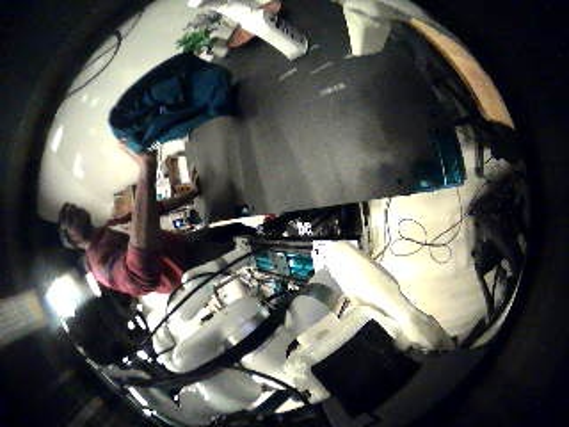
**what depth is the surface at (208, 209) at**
Its depth is about 0.65 m.

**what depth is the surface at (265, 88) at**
Its depth is about 0.28 m.

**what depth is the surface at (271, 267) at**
Its depth is about 0.54 m.

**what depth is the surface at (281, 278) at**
Its depth is about 0.48 m.

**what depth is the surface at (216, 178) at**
Its depth is about 0.52 m.

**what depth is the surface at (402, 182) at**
Its depth is about 0.16 m.

